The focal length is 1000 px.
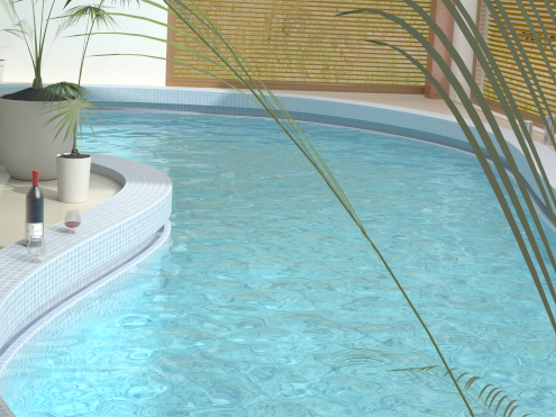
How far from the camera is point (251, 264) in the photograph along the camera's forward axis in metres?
6.80

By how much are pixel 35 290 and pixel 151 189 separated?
7.18 feet

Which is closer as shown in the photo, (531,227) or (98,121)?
(531,227)

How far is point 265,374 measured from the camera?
16.3ft

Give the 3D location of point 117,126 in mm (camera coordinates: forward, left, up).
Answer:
(12555, 2019, 1035)

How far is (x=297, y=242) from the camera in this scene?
7436 millimetres

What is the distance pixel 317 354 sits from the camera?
5243 millimetres

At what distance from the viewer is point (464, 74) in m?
1.10

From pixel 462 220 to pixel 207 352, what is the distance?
12.3 feet

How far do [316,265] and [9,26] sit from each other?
29.2 feet

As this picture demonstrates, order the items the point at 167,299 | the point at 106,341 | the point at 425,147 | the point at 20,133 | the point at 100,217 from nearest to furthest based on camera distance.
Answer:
the point at 106,341 < the point at 167,299 < the point at 100,217 < the point at 20,133 < the point at 425,147

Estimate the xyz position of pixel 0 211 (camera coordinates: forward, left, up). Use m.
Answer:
(6.85, 1.88, -0.02)

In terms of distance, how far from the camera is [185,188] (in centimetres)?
912

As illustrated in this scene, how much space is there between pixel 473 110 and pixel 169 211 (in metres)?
6.38

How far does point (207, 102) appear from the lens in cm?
1398

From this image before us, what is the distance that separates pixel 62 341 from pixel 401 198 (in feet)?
14.9

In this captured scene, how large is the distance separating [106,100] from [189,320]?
8.68 metres

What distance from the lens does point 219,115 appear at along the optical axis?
46.0ft

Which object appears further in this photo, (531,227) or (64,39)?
(64,39)

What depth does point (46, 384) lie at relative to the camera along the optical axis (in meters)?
4.73

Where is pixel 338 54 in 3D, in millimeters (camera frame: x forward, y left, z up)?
(21651, -1331, 3377)

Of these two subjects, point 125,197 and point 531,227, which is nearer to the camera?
point 125,197

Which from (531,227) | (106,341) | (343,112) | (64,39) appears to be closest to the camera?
(106,341)
